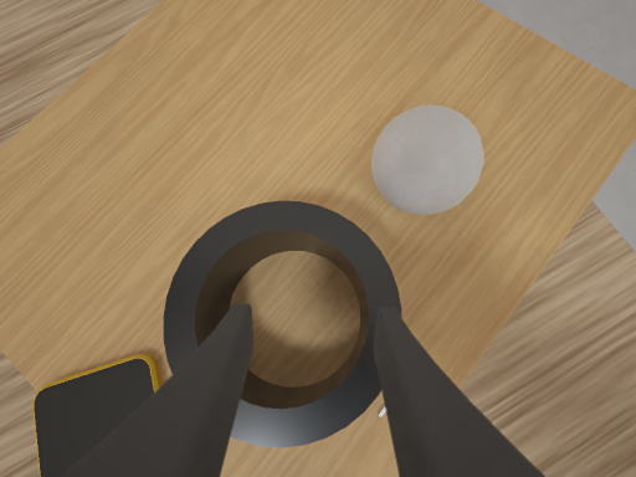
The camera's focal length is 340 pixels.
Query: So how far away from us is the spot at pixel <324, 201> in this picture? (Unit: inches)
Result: 8.3 inches
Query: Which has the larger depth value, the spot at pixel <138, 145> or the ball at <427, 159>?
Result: The spot at pixel <138, 145>
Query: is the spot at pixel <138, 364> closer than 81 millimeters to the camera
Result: No
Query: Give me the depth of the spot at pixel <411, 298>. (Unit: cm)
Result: 19.4 centimeters
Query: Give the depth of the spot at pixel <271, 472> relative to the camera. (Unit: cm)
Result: 17.7 centimeters
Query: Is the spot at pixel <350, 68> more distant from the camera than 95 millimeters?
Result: Yes
